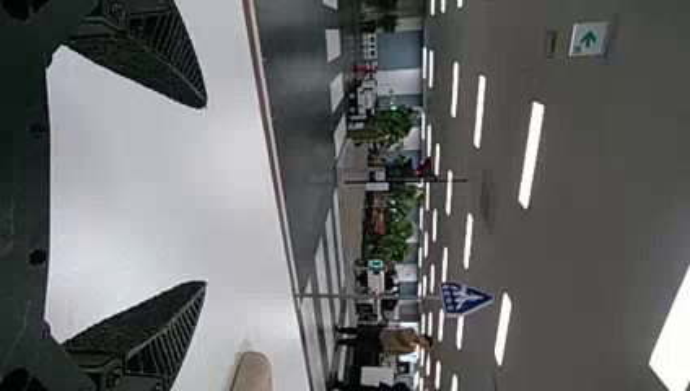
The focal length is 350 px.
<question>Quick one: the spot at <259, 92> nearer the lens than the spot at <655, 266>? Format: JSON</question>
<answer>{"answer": false}</answer>
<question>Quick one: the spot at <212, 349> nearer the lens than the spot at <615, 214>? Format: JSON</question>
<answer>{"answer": true}</answer>
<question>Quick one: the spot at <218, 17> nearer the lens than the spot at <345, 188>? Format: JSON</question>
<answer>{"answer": true}</answer>
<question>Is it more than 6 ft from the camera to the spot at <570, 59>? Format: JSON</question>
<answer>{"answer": true}</answer>
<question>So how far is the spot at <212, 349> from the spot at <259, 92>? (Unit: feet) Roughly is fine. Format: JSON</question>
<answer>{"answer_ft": 9}</answer>
